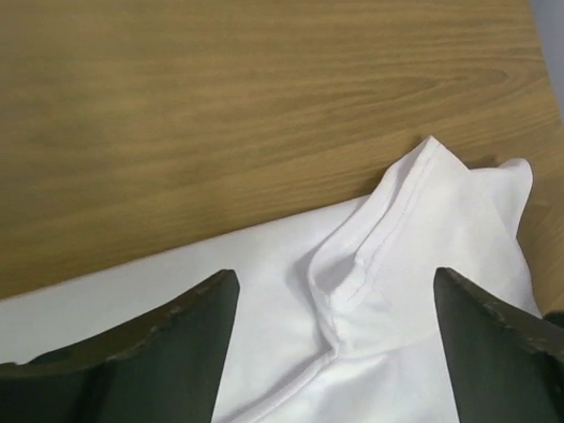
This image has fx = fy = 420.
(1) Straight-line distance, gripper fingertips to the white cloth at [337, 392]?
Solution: Around 10.3 cm, I'd say.
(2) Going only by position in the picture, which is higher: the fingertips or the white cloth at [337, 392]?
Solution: In the picture, the fingertips appear higher than the white cloth at [337, 392].
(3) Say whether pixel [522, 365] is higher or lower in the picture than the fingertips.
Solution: In the picture, pixel [522, 365] appears lower than the fingertips.
